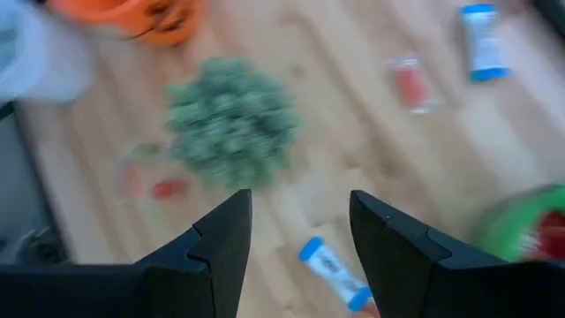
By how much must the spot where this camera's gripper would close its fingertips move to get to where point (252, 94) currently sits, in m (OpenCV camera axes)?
(-0.037, -0.079, 0.170)

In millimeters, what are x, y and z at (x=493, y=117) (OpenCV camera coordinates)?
(254, -48, 339)

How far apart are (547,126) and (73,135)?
2.175 ft

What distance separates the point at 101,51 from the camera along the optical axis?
1.552 feet

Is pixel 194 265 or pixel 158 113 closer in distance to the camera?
pixel 194 265

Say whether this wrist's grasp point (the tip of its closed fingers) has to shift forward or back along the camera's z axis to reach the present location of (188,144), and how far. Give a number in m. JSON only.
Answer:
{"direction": "forward", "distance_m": 0.168}

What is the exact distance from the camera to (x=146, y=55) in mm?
453

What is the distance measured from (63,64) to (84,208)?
220 millimetres

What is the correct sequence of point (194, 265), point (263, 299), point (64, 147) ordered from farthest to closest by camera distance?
point (64, 147)
point (263, 299)
point (194, 265)

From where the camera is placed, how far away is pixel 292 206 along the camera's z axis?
0.381 metres

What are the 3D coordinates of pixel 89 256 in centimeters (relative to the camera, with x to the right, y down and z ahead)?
(-29.5, 15.4, 44.0)

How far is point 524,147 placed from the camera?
329mm

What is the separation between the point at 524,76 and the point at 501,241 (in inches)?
9.07

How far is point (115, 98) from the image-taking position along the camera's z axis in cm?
45.8

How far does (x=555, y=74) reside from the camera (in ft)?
1.080

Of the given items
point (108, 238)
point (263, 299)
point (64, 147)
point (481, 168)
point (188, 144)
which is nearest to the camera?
point (188, 144)

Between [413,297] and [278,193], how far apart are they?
32.1cm

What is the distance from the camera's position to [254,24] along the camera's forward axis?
41.8cm

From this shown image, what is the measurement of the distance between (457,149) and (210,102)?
29.3 centimetres

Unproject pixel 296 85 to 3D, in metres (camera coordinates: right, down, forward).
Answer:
(0.022, -0.099, 0.396)

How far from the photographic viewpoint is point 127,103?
1.483 ft

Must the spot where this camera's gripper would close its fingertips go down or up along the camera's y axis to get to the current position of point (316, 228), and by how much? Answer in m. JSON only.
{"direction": "down", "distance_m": 0.073}

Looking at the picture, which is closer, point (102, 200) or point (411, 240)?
point (411, 240)

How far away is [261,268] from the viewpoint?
38.2 centimetres

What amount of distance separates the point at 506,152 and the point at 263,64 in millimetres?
324

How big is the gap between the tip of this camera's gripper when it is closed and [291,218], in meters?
0.278
